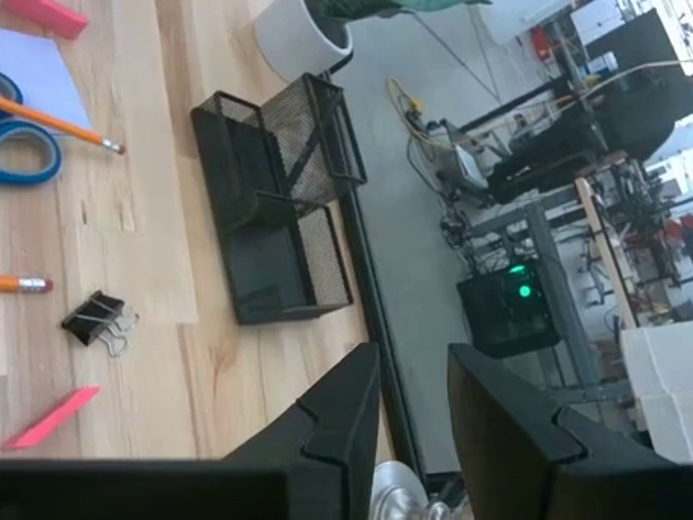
> From the jaws, how far left or right is the pencil at (23,112)?
A. left by 22.5 centimetres
B. right by 22.5 centimetres
A
> How far forward, along the gripper's axis, is the pencil at (23,112) from the tips of the jaws?
A. 22.3 centimetres
B. 38.4 centimetres
A
> In the hand cam, gripper up or down to aim squarely at the pencil at (23,112)?
A. down
B. up
B
